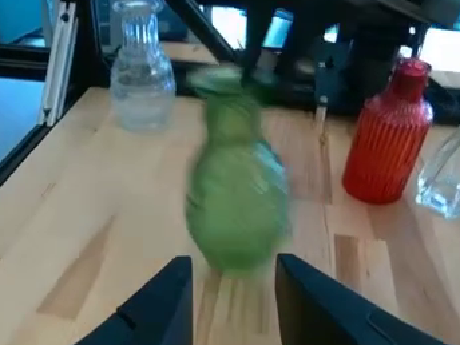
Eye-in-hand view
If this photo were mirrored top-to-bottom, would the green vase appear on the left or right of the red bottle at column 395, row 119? left
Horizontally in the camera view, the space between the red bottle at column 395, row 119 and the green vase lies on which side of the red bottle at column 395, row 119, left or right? left
